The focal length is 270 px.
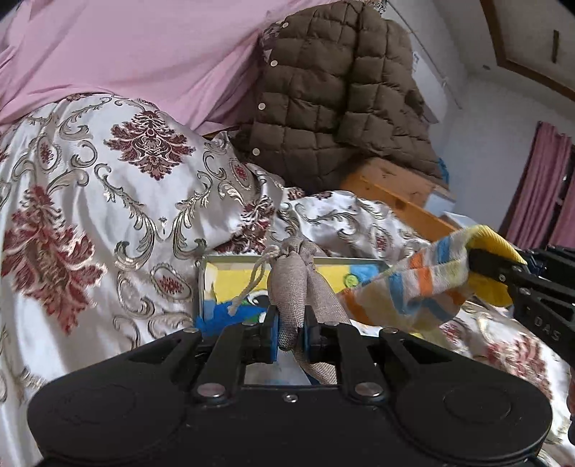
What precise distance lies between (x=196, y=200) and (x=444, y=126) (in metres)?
2.722

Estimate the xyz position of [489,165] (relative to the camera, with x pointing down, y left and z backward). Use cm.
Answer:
(-87.9, -205.2, -213.9)

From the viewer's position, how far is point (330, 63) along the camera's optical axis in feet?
1.926

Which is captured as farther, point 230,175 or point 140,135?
point 230,175

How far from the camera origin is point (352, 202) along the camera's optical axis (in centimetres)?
60.5

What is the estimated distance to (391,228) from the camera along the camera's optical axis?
559 mm

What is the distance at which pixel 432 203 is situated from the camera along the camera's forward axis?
0.607m

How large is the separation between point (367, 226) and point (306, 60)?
47.7 cm

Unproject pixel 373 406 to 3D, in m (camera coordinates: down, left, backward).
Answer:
(0.037, -0.020, -0.054)

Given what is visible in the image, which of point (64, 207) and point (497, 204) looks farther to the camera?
point (497, 204)

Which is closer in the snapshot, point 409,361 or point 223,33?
point 409,361

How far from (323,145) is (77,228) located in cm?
58.3

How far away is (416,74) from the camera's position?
4.084 ft

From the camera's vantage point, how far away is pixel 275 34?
646mm

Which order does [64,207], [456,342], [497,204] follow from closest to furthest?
[64,207] → [456,342] → [497,204]

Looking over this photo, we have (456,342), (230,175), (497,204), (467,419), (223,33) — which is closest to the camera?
(467,419)

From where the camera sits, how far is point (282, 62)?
626mm

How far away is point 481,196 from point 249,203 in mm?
2724

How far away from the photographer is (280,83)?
0.640 meters

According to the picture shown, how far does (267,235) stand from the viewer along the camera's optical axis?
0.565 meters

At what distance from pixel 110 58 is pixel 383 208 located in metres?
0.807

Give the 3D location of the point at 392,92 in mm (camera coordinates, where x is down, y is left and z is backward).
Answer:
(-401, -256, -567)

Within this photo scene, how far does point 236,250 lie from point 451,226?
18.23 inches
